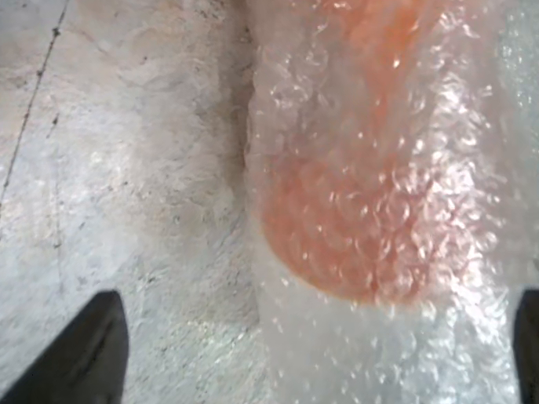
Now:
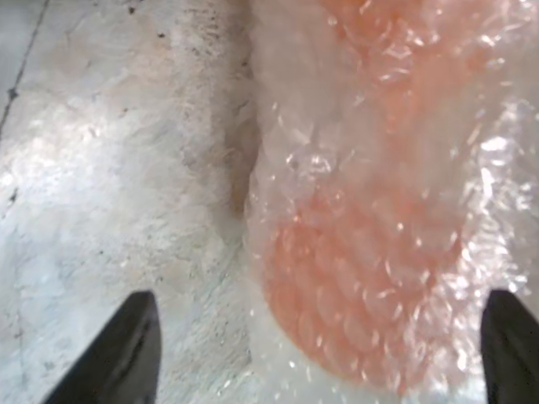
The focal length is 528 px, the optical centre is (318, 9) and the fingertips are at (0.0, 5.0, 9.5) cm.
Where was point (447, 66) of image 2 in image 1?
out of view
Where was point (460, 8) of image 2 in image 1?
out of view
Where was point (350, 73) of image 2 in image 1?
[312, 4]
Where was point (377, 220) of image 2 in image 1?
[360, 146]
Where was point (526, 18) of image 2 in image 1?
out of view
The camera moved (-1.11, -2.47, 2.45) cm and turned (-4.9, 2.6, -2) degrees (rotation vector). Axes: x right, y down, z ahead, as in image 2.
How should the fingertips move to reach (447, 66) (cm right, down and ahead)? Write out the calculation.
Match in image 1: out of view, so can't triangulate
Estimated depth ≈ 11.5 cm
Right of the camera = (x - centre x) × depth / focal length = (447 - 318) × 11.5 / 528 = 2.8 cm
Down from the camera = (y - centre y) × depth / focal length = (66 - 9) × 11.5 / 528 = 1.2 cm
From the fingertips = (right, down, depth) - fingertips = (2.8, 1.2, 11.5) - (0.0, 5.0, 9.5) = (2.8, -3.8, 2.0) cm
If I closed now, would that point be between the fingertips? no
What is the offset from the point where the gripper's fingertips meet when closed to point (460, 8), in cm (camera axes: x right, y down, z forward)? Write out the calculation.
Match in image 1: out of view, so can't triangulate
Estimated depth ≈ 11.0 cm
Right of the camera = (x - centre x) × depth / focal length = (460 - 318) × 11.0 / 528 = 3.0 cm
Down from the camera = (y - centre y) × depth / focal length = (8 - 9) × 11.0 / 528 = 0.0 cm
From the fingertips = (right, down, depth) - fingertips = (3.0, 0.0, 11.0) - (0.0, 5.0, 9.5) = (3.0, -5.0, 1.5) cm
If I closed now, would that point be between the fingertips? no
